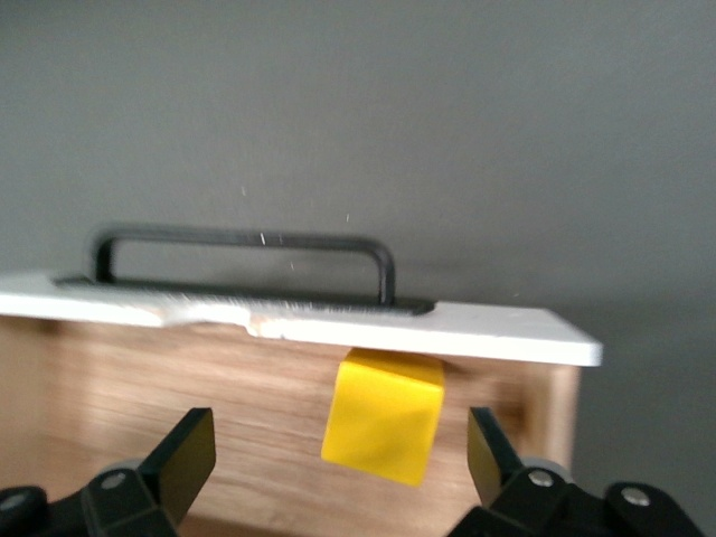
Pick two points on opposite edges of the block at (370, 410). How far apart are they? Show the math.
Real size ≈ 4.9 cm
Opposite edges: (331, 402), (438, 425)
Size in the image = √((438 − 331)² + (425 − 402)²) = 109 px
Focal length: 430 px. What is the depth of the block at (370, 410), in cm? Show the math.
Distance = focal length × real size ÷ size in the image = 430 × 4.9 ÷ 109 = 19.3 cm
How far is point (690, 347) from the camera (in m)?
0.332
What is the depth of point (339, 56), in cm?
34.4
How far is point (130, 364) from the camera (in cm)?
26.8
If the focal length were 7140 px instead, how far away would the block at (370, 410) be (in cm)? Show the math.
Distance = focal length × real size ÷ size in the image = 7140 × 4.9 ÷ 109 = 321.0 cm
